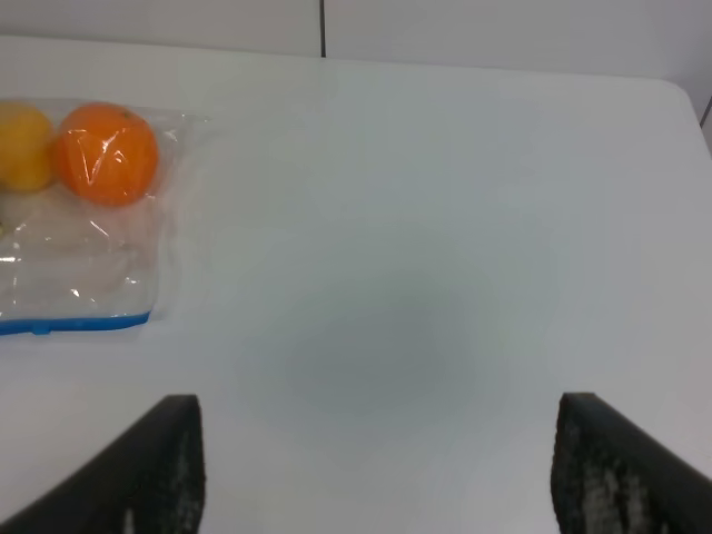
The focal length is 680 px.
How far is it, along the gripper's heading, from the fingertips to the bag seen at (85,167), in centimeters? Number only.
38.3
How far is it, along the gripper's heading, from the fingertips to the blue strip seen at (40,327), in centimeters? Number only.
29.8
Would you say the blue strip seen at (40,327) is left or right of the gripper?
left
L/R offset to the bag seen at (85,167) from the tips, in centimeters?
left: 18.5
